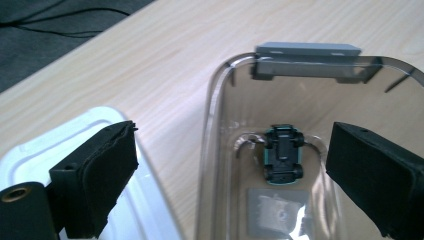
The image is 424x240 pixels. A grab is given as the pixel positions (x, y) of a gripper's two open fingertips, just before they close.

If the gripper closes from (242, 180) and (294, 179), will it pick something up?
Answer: No

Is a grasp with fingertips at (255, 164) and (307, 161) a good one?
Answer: Yes

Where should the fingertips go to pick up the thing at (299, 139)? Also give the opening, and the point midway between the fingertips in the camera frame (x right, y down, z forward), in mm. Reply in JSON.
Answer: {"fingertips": [[254, 157], [306, 155]], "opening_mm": 60, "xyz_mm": [80, 42, 253]}

